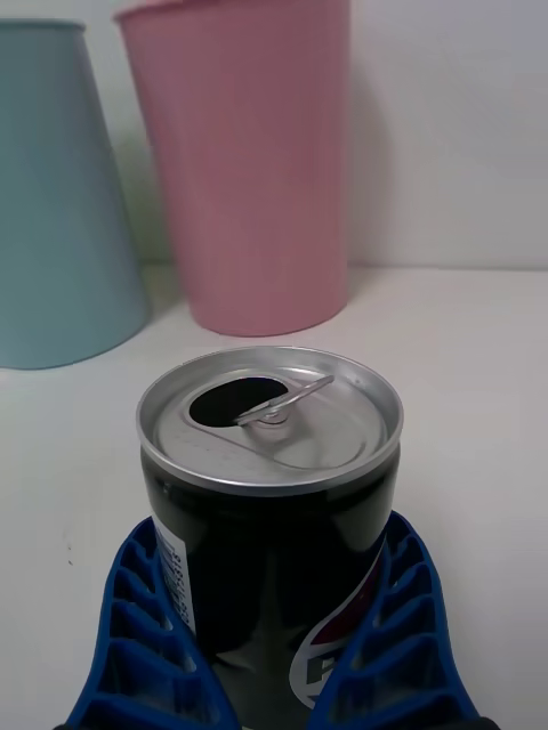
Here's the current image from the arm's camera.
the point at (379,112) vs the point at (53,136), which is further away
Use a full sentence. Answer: Between the point at (379,112) and the point at (53,136), the greater distance from the camera belongs to the point at (379,112).
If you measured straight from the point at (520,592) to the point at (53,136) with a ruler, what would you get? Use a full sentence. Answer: The vector from the point at (520,592) to the point at (53,136) has a length of 35.9 cm.
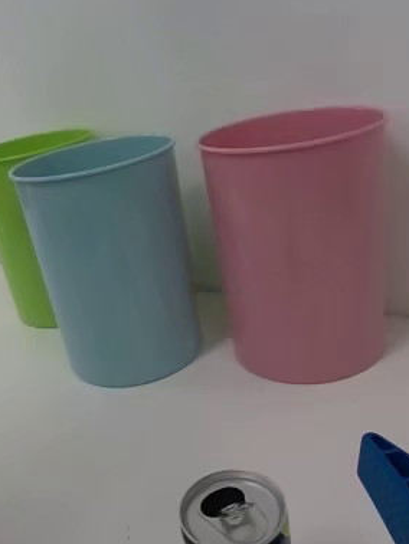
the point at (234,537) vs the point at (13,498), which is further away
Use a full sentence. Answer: Between the point at (234,537) and the point at (13,498), the greater distance from the camera belongs to the point at (13,498).
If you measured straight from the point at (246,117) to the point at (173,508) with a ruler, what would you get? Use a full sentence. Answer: The vector from the point at (246,117) to the point at (173,508) has a length of 40.2 cm.
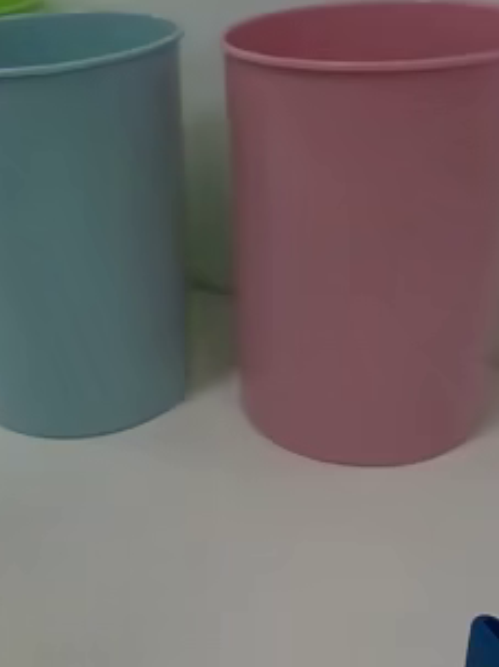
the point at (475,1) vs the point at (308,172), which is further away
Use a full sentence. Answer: Between the point at (475,1) and the point at (308,172), the greater distance from the camera belongs to the point at (475,1).
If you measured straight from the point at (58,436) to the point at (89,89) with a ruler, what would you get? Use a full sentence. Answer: The vector from the point at (58,436) to the point at (89,89) has a length of 20.9 cm.
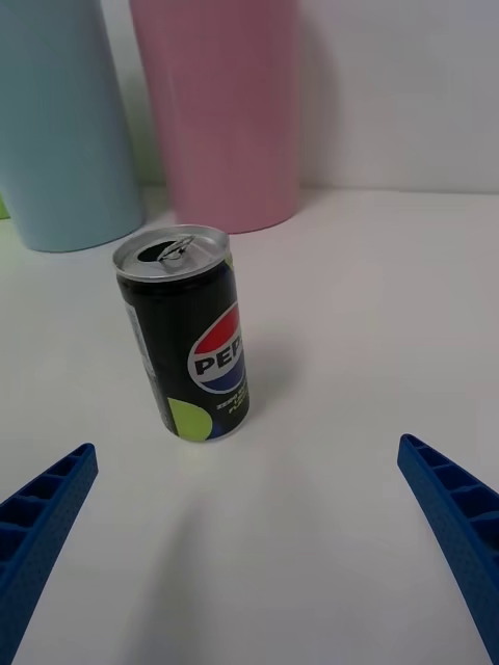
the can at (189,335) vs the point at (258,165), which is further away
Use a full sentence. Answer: Between the can at (189,335) and the point at (258,165), the greater distance from the camera belongs to the point at (258,165).
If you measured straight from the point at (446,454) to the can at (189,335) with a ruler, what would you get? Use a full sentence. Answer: The vector from the point at (446,454) to the can at (189,335) has a length of 13.9 cm.
